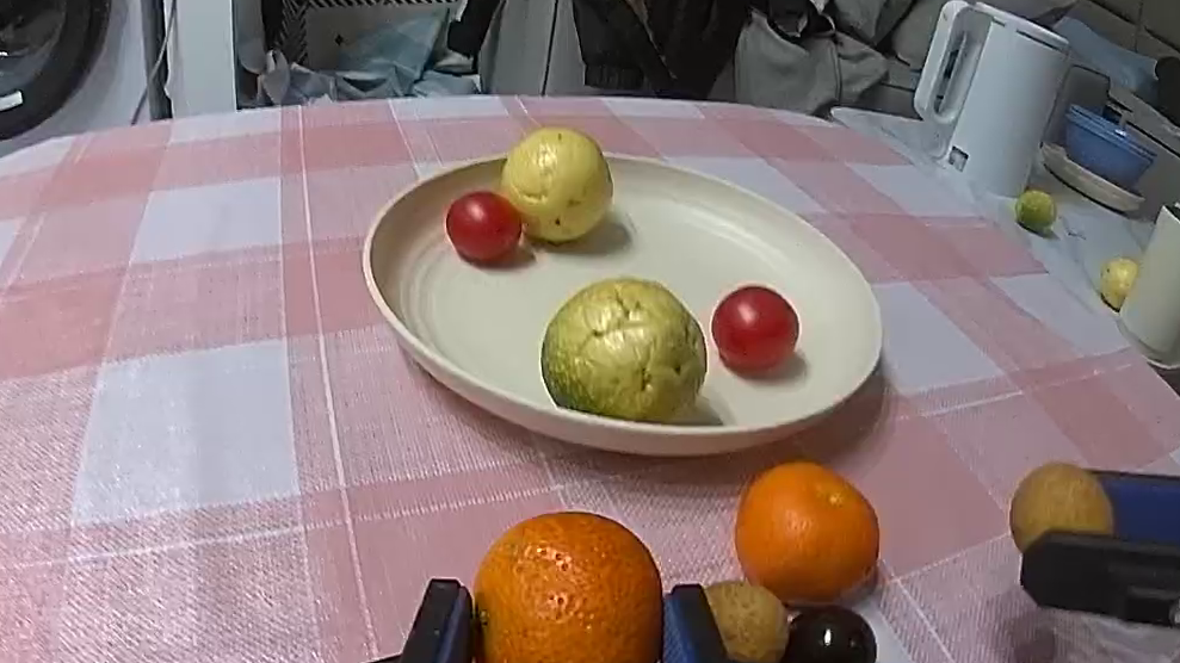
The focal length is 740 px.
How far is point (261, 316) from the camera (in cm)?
26.1
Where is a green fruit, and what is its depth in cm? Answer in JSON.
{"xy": [621, 346], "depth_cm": 19.6}
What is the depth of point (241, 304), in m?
0.265
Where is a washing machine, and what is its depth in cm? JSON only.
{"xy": [24, 12], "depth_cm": 95.3}
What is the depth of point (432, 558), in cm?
19.1
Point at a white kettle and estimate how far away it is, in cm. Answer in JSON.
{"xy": [992, 76], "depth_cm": 70.3}
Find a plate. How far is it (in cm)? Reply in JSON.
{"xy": [693, 233], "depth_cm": 33.4}
